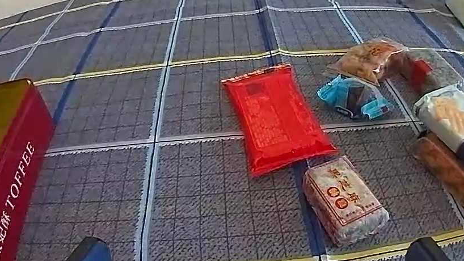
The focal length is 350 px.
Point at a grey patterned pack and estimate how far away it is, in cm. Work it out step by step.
Location: (345, 200)
Edge pixels: (316, 214), (368, 188)
Span in the image = √((368 − 316)² + (214 − 188)²) = 58 px
True span ≈ 3.4 cm
Depth = focal length × true span ÷ span in the image = 350 × 3.4 ÷ 58 = 20.5 cm
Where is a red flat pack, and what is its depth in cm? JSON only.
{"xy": [278, 120], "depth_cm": 25.5}
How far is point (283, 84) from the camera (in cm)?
28.6
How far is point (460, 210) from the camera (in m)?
0.21
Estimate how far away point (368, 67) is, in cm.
29.6
